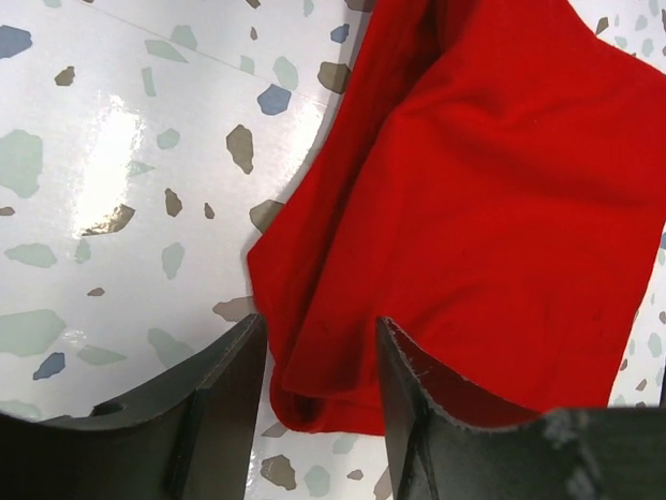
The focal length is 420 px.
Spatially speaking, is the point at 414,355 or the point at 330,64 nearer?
the point at 414,355

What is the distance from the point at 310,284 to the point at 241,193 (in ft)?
0.15

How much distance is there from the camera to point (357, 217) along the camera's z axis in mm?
156

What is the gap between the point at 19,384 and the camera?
0.14m

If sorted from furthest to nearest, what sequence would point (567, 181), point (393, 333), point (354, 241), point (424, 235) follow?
point (567, 181)
point (424, 235)
point (354, 241)
point (393, 333)

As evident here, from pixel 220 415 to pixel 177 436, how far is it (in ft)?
0.08

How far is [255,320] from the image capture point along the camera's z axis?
137 mm

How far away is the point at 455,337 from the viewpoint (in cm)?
18.3

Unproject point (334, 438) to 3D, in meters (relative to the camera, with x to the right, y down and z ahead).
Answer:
(0.001, 0.087, 0.192)

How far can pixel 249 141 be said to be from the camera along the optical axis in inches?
6.85

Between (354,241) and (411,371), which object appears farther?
(354,241)

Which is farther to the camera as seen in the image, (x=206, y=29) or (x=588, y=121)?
(x=588, y=121)

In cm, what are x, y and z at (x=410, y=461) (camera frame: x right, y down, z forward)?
(1.5, 4.2, 8.2)

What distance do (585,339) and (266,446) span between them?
170mm

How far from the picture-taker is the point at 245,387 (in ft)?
0.38

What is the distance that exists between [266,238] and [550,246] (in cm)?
14.1

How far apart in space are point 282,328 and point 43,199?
98mm

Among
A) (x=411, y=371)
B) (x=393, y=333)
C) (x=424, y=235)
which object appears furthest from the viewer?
(x=424, y=235)

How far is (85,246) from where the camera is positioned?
149 mm

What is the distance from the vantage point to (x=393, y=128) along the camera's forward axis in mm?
156

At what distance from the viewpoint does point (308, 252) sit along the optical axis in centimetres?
17.5

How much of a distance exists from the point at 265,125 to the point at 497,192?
0.354ft

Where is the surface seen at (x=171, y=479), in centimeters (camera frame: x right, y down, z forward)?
(-2.5, 3.6, 6.5)
